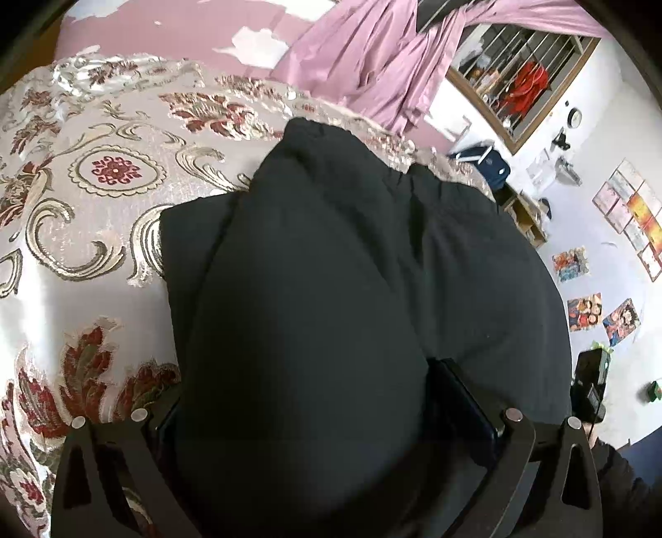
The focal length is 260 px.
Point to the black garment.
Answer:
[331,311]

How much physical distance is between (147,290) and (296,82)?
3.366 ft

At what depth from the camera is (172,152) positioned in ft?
0.54

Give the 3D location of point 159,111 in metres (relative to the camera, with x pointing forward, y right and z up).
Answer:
(0.187, -0.188, 0.199)

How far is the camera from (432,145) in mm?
1138

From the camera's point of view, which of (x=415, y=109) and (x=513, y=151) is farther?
(x=513, y=151)

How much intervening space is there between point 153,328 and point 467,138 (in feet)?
5.32

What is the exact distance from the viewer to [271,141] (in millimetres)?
277

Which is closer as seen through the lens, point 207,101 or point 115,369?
point 115,369

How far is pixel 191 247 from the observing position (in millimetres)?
120

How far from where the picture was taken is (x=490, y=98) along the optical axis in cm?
92.3

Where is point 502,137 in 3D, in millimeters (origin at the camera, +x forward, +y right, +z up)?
(1114, 1119, 963)

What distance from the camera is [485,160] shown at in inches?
42.48

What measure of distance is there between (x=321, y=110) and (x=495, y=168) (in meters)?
1.04

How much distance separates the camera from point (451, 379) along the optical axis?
0.306ft

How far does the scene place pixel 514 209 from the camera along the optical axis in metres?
1.23

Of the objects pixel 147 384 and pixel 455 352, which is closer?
pixel 147 384

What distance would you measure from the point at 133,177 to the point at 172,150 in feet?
0.20
